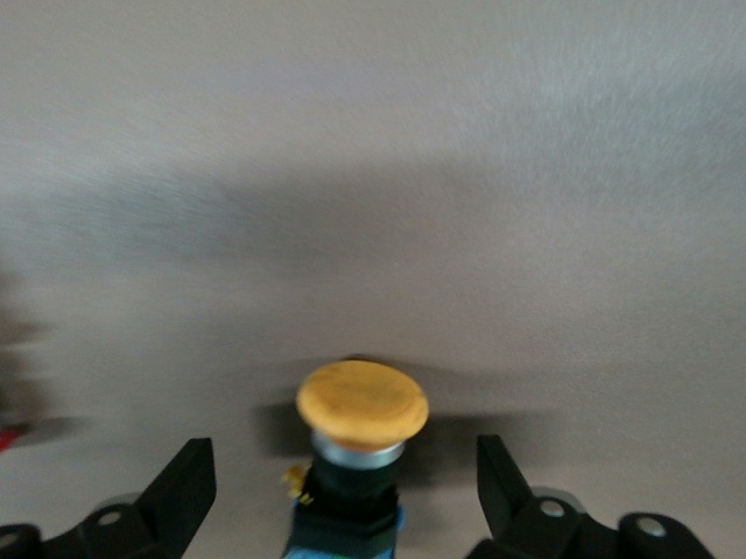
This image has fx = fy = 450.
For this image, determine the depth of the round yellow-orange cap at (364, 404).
13.0 cm
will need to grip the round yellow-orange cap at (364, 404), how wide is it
3.8 cm
